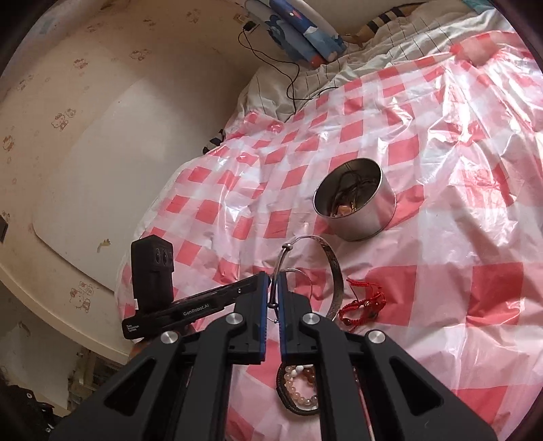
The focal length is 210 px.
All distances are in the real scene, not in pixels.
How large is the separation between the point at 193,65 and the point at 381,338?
4.217ft

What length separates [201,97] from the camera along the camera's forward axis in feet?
2.79

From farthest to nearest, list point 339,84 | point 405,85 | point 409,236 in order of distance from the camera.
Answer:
point 339,84, point 405,85, point 409,236

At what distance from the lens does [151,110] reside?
0.71 m

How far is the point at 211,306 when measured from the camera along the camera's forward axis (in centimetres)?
18.8

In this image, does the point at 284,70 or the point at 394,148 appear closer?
the point at 394,148

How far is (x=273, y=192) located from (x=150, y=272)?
12.00 inches

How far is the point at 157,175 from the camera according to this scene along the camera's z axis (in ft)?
2.44

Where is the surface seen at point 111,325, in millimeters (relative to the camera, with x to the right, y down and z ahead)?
(-624, 379, 562)

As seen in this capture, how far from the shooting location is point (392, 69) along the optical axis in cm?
35.0

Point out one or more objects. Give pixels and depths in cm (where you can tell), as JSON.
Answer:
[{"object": "thin silver bangle", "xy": [334, 267]}, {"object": "red cord bracelet", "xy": [365, 305]}, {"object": "metal tin", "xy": [356, 217], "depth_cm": 21.0}]

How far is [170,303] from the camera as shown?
214 millimetres

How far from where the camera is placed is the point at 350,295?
0.20 meters

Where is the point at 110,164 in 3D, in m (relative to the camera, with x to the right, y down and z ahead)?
(-0.639, -0.248, 0.610)

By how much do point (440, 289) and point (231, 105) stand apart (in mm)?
1126

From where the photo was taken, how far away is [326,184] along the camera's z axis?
11.10 inches

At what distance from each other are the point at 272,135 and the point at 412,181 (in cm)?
57.3

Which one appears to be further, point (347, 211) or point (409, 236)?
point (347, 211)
